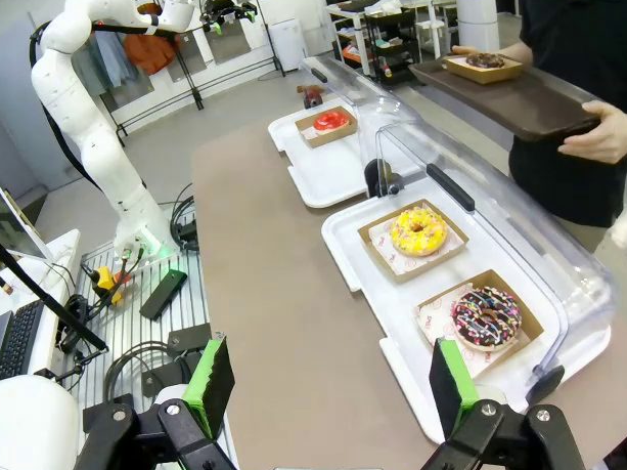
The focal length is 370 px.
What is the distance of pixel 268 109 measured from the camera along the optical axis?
10.300 ft

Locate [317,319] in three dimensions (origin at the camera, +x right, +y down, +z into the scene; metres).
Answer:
(0.006, 0.131, 0.561)

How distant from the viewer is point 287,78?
3630mm

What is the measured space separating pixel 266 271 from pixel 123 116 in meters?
3.916

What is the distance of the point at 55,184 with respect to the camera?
3.556m

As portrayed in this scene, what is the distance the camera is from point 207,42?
138.53 inches

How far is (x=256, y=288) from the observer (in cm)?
64.0

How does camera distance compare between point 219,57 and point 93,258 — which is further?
point 219,57

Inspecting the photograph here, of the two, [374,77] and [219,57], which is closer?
[374,77]

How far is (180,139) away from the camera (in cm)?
319.8

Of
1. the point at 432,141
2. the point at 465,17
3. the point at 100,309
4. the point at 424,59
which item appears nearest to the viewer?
the point at 432,141

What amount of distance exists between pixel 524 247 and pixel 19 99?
436.2 cm

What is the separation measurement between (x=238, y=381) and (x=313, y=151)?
58.9cm

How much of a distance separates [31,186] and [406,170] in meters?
4.487

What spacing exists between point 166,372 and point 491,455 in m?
0.749

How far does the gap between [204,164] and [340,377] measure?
2.495 feet

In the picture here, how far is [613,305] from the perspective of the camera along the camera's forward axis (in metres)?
0.297

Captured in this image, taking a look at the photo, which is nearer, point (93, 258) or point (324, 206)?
point (324, 206)

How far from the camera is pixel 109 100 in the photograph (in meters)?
3.502

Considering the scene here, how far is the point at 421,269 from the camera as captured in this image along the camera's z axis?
1.836ft

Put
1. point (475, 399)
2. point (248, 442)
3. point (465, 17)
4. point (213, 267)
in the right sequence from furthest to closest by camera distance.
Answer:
point (465, 17) → point (213, 267) → point (248, 442) → point (475, 399)

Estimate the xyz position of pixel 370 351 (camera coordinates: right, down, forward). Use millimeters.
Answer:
(81, 164, 500)

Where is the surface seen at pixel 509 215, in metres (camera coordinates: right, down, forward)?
(0.218, -0.022, 0.371)
